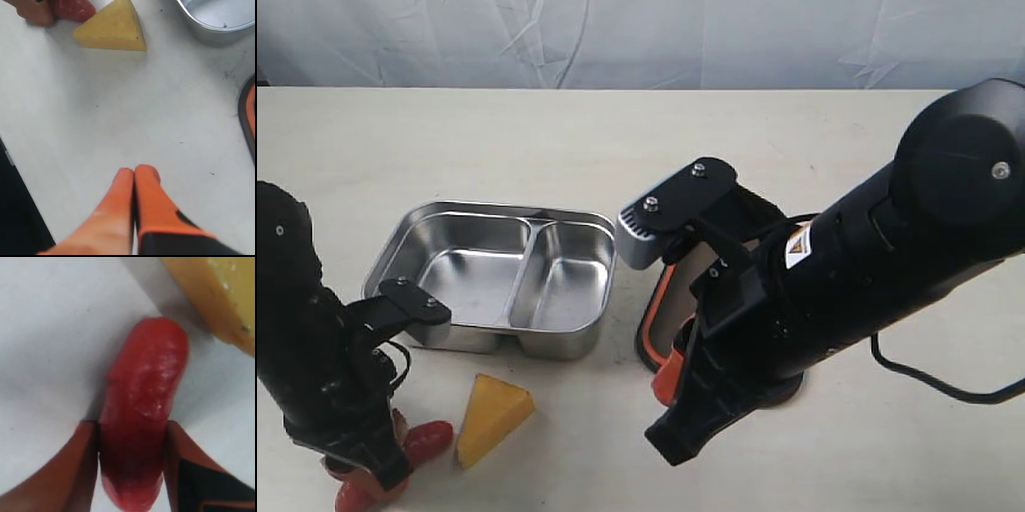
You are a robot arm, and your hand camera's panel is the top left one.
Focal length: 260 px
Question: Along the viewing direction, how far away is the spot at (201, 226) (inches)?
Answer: 9.6 inches

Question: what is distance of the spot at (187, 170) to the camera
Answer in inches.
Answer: 9.9 inches

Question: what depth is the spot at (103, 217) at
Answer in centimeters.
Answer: 7.9 centimeters

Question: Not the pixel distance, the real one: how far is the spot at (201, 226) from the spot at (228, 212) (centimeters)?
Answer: 2.7 centimeters

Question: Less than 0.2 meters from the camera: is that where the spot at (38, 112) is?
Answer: no

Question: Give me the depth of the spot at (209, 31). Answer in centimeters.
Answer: 20.3 centimeters

